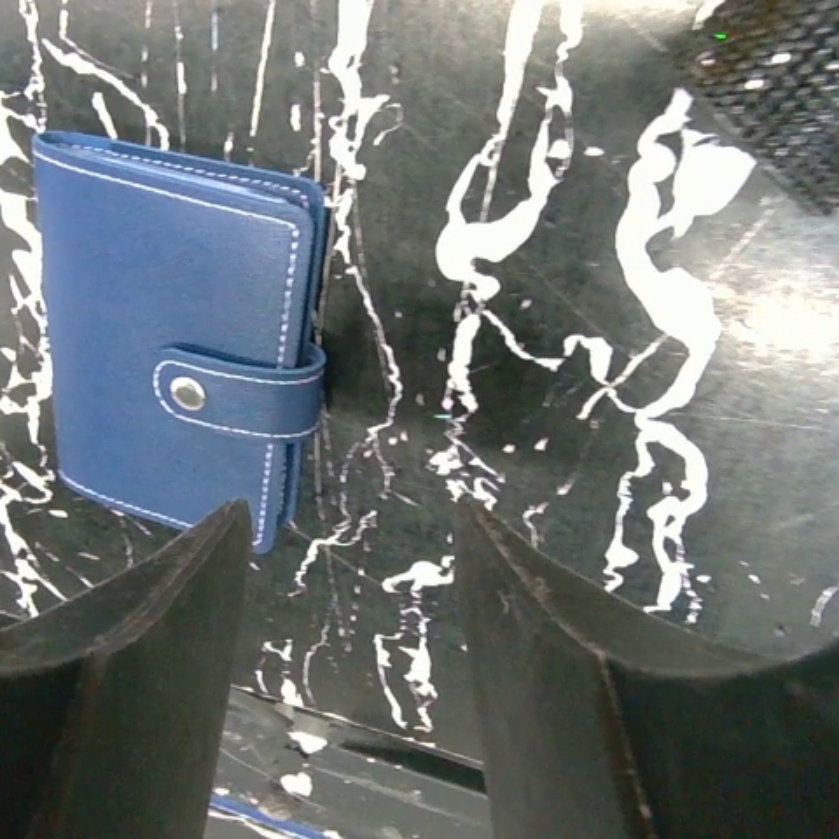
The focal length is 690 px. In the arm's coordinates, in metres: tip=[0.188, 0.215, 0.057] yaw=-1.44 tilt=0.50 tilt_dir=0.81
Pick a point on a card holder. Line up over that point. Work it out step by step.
Card holder: pixel (184, 257)
Where the gripper would land: (405, 425)
Error right in the image ≈ -0.051 m
Error up in the image ≈ 0.046 m
Image right, in the arm's axes = (cos(yaw), sin(yaw)) = (cos(-1.44), sin(-1.44)) = (0.130, -0.991)
Image up, in the arm's axes = (-sin(yaw), cos(yaw)) = (0.991, 0.130)
Move = error right · image right + error up · image up = -0.051 · (0.130, -0.991) + 0.046 · (0.991, 0.130) = (0.039, 0.057) m
Goal = tip + move = (0.188, 0.215) + (0.039, 0.057) = (0.227, 0.272) m
Length of the move = √(0.039² + 0.057²) = 0.069 m
Already lined up (within 0.02 m)? 0.069 ≥ 0.02, so no
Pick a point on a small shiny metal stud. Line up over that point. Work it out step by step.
Small shiny metal stud: pixel (187, 392)
Where the gripper would land: (405, 425)
Error right in the image ≈ -0.053 m
Error up in the image ≈ 0.012 m
Image right, in the arm's axes = (cos(yaw), sin(yaw)) = (cos(-1.44), sin(-1.44)) = (0.130, -0.991)
Image up, in the arm's axes = (-sin(yaw), cos(yaw)) = (0.991, 0.130)
Move = error right · image right + error up · image up = -0.053 · (0.130, -0.991) + 0.012 · (0.991, 0.130) = (0.005, 0.054) m
Goal = tip + move = (0.188, 0.215) + (0.005, 0.054) = (0.193, 0.269) m
Length of the move = √(0.005² + 0.054²) = 0.054 m
Already lined up (within 0.02 m)? 0.054 ≥ 0.02, so no
